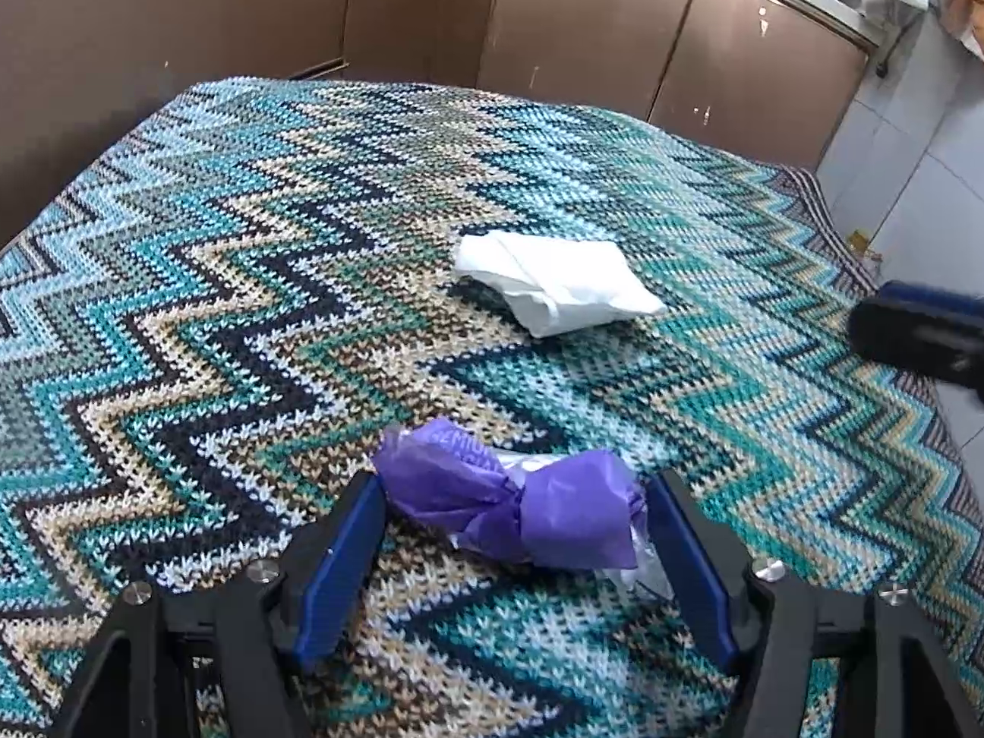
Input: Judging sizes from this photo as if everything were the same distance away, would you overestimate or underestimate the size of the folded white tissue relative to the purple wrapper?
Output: underestimate
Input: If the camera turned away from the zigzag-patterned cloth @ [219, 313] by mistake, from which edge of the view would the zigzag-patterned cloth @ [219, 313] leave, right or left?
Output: left
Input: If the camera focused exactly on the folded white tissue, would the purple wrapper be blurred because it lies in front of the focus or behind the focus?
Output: in front of the focus
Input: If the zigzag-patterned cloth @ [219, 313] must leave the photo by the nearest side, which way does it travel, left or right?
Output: left
